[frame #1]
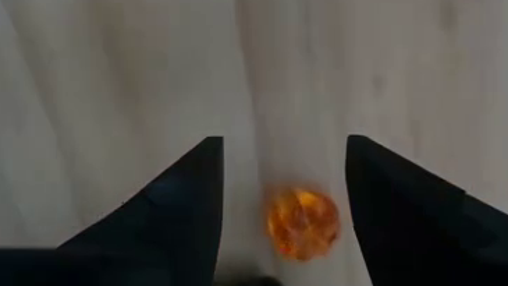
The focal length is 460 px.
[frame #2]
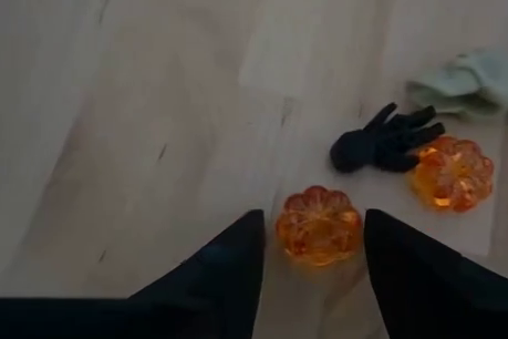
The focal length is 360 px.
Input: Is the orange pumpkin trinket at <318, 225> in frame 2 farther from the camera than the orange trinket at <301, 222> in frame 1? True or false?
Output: false
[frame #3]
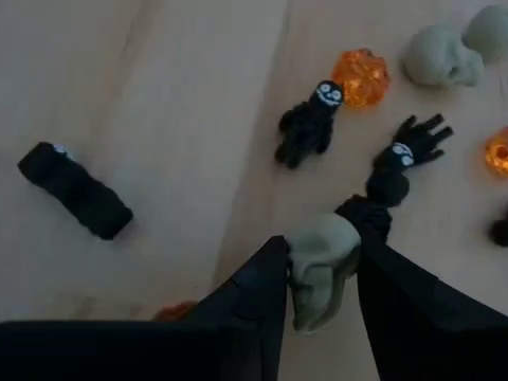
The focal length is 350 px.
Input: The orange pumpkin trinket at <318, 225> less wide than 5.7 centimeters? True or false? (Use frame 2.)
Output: true
